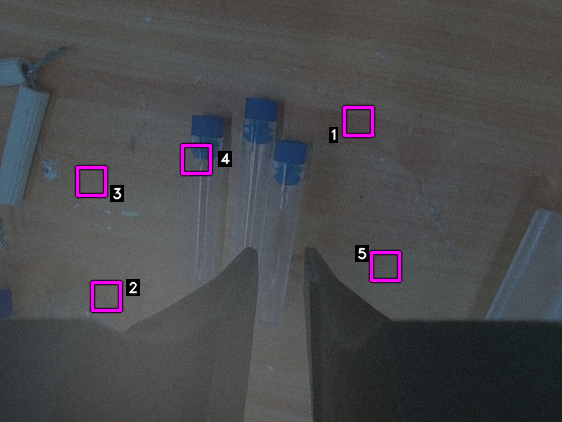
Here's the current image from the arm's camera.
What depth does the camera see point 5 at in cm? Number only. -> 16.6
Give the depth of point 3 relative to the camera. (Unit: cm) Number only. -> 17.4
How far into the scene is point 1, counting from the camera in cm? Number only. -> 15.2
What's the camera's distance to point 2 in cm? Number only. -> 19.0
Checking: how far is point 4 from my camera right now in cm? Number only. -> 16.3
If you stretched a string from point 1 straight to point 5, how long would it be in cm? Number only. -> 6.4
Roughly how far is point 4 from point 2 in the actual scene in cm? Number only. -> 8.6
